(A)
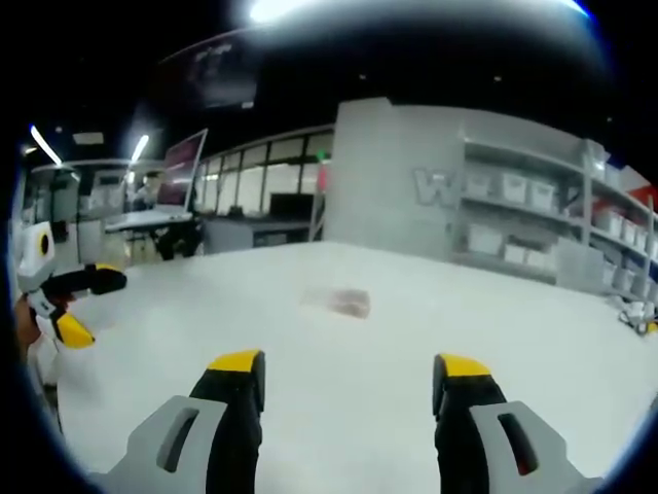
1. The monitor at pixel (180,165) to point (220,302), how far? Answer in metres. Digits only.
0.49
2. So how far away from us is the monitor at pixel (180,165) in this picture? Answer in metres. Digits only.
0.49
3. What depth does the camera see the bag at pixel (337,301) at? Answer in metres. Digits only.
0.40
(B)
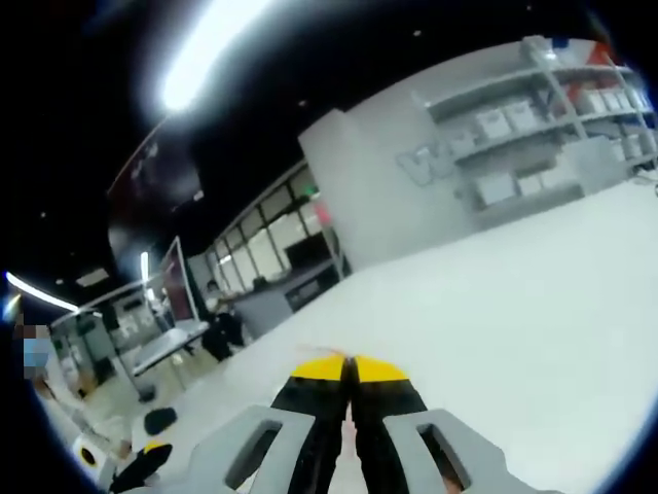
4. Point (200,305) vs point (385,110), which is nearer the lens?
point (200,305)
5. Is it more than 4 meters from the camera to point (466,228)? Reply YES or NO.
NO
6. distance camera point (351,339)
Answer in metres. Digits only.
0.43
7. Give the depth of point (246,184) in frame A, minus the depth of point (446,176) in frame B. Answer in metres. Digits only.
2.04
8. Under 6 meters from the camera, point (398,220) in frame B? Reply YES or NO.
YES
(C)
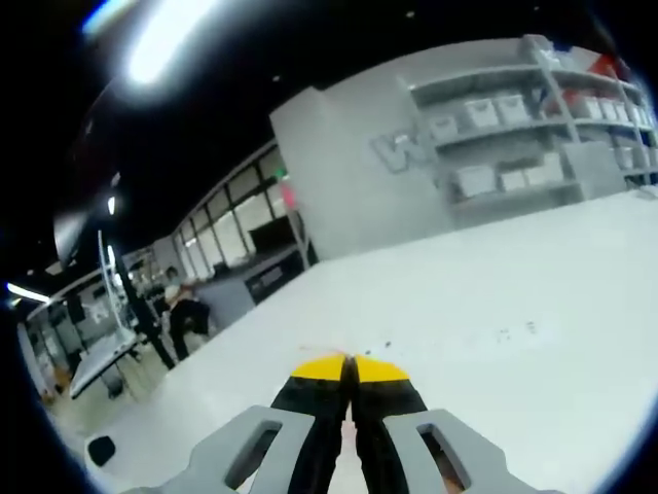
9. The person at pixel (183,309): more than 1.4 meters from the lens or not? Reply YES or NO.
YES
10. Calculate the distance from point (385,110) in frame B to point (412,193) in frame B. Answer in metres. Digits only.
1.17
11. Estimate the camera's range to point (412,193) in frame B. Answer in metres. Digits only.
2.46
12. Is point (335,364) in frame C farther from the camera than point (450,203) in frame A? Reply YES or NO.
NO
